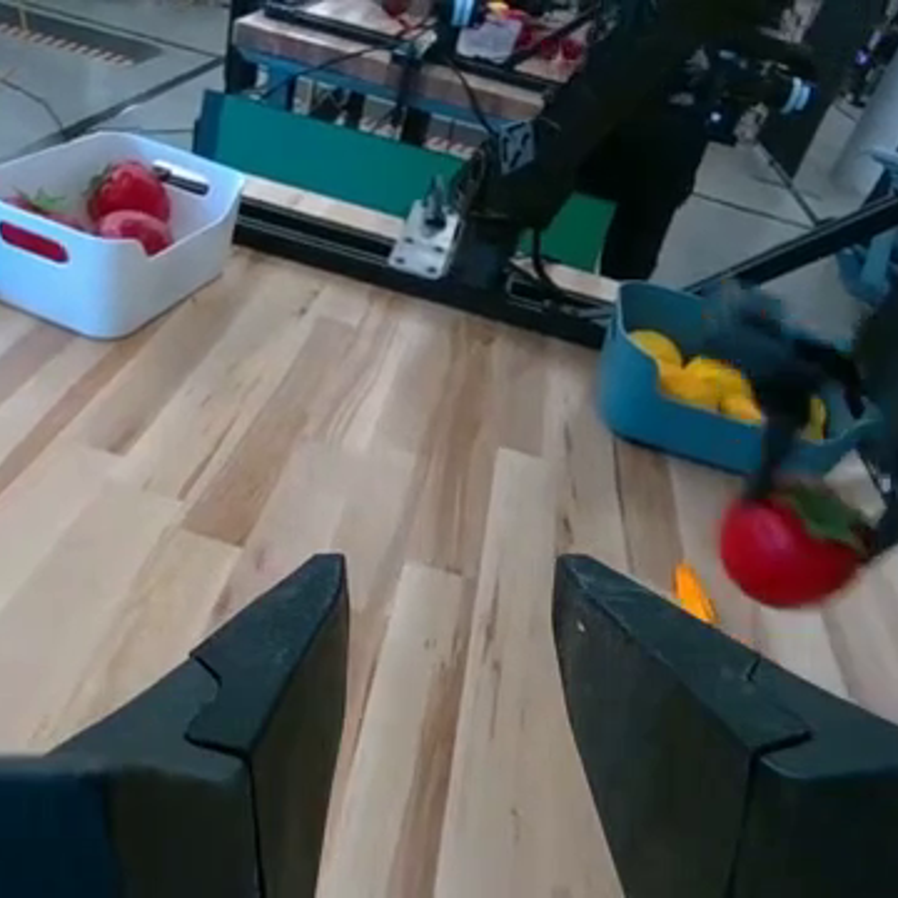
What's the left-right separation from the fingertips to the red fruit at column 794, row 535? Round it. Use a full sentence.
In the left-right direction, the red fruit at column 794, row 535 is displaced from the claw by 18 centimeters to the right.
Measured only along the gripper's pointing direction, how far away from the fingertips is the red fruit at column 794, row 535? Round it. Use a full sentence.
Moving straight along its axis, the tool tip reaches the level of the red fruit at column 794, row 535 after 25 centimeters.
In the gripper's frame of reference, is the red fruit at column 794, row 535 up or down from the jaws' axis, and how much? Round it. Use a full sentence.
The up/down offset of the red fruit at column 794, row 535 from the tool axis, in the tool frame, is 11 centimeters down.
